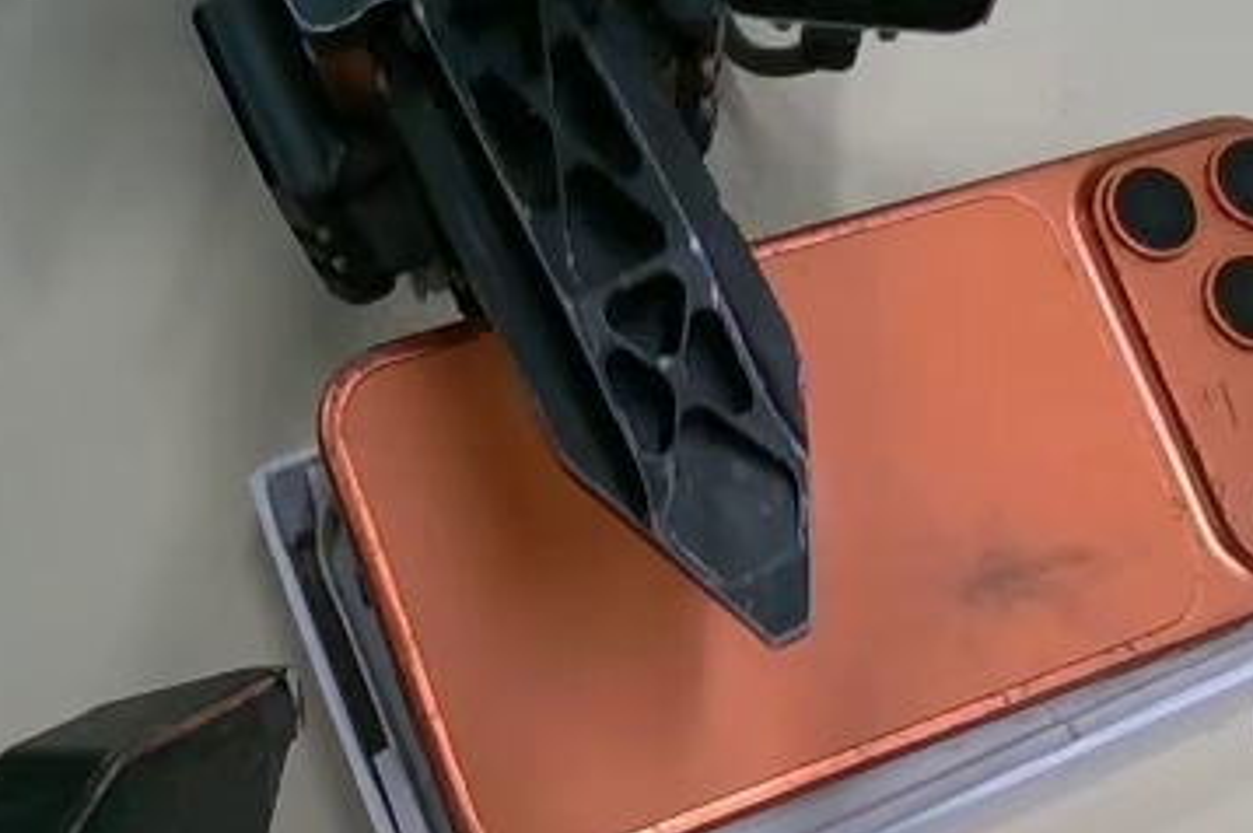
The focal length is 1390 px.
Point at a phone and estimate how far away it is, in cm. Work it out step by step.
Position in the image: (1118, 421)
Opposite edges: (794, 237), (976, 722)
Size in the image = √((976 − 794)² + (722 − 237)²) = 518 px
Actual size ≈ 7.3 cm
Distance = focal length × actual size / size in the image = 1390 × 7.3 / 518 = 19.6 cm
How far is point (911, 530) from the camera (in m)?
0.191
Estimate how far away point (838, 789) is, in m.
0.192
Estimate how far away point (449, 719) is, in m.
0.175
